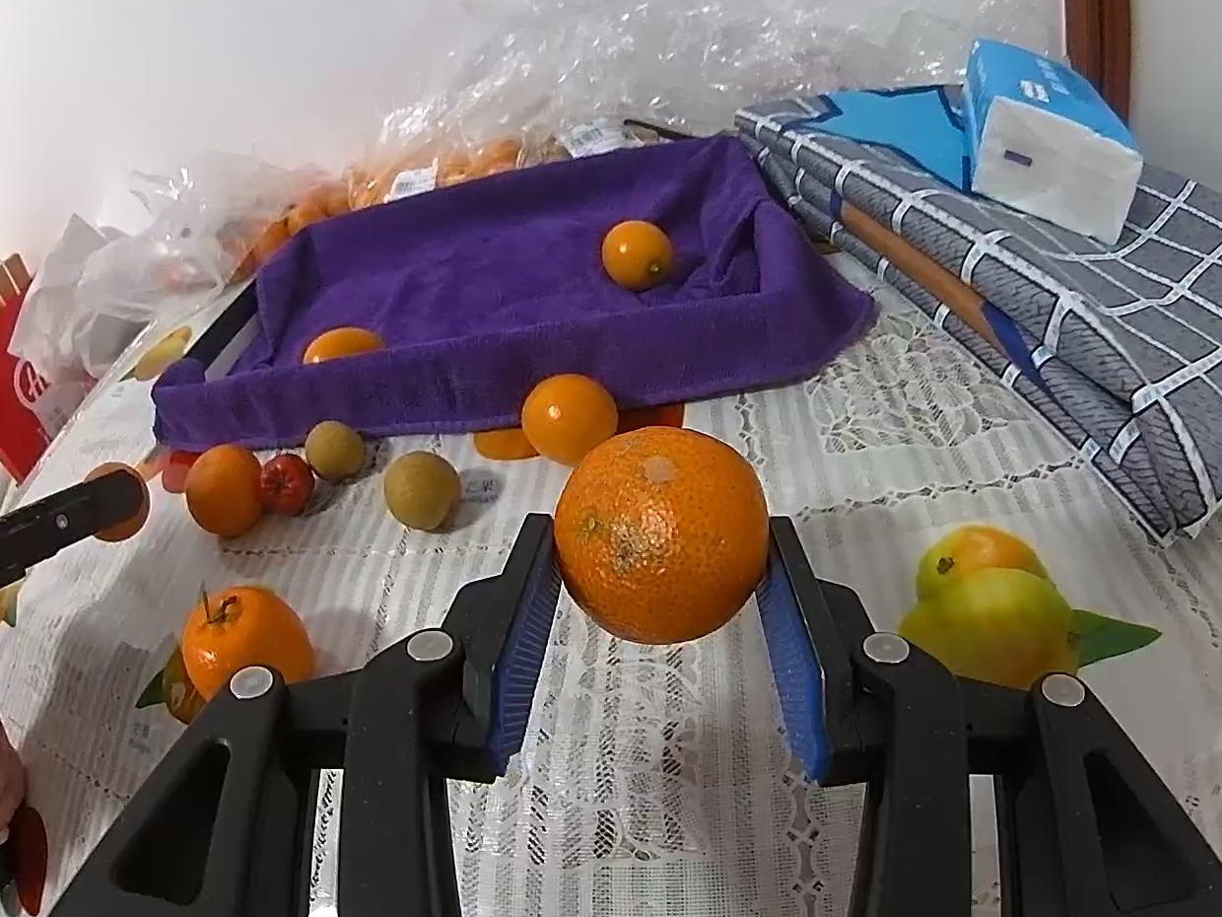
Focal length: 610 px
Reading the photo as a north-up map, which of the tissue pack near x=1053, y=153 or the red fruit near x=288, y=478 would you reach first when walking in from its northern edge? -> The tissue pack.
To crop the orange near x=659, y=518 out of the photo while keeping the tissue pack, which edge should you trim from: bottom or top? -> Bottom.
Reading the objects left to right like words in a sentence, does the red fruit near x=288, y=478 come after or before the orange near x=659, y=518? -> Before.
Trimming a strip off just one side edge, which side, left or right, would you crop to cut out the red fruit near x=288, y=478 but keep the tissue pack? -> Left.
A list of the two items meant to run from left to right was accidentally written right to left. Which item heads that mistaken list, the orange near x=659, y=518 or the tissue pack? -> The tissue pack.
